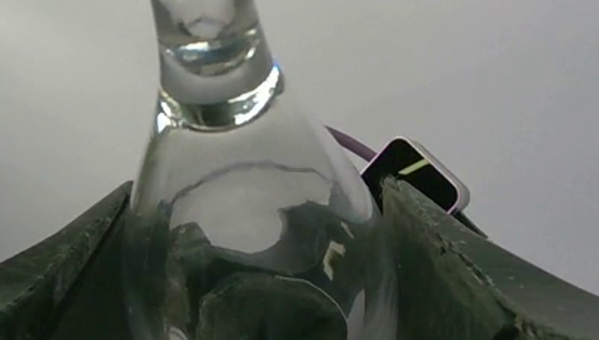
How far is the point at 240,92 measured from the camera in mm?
108

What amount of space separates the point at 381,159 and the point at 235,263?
0.618ft

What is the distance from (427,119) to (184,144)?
0.662m

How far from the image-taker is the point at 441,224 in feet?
0.376

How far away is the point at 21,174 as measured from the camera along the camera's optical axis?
2.458ft

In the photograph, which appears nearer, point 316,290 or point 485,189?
point 316,290

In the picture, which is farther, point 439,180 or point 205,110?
point 439,180

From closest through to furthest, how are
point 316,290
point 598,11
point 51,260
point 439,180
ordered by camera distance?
point 51,260 < point 316,290 < point 439,180 < point 598,11

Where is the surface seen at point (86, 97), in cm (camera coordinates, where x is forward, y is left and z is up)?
(74.7, 25.4, 8.7)

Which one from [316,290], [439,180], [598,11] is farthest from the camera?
[598,11]

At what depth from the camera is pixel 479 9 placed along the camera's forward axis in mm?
744

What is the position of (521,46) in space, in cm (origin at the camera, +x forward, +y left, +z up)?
(74.4, -25.6, 14.3)

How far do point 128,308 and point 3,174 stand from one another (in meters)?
0.703

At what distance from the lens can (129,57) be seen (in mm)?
746

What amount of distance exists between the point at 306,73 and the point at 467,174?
0.219m

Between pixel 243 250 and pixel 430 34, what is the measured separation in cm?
67.5

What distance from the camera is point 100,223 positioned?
11.4 cm

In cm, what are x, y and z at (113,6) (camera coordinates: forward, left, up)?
(74.5, 22.3, 19.5)

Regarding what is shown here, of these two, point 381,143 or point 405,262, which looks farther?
point 381,143

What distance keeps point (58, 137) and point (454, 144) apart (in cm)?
46.4

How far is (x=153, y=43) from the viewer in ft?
2.448

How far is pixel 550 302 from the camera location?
0.081m

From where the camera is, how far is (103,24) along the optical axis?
74.5 cm
